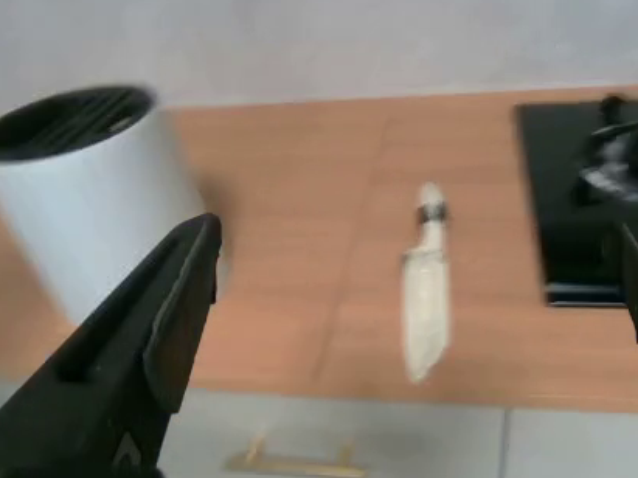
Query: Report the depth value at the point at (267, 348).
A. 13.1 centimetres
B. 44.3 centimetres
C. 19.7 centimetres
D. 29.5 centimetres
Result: B
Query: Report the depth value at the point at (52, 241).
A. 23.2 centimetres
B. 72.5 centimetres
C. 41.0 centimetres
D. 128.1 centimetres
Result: C
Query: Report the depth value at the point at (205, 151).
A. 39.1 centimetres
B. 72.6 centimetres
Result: B
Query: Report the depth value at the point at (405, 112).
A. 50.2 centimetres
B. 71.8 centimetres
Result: B
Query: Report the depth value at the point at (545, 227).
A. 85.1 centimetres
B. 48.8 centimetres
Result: B
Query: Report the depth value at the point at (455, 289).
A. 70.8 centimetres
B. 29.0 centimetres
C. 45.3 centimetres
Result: C
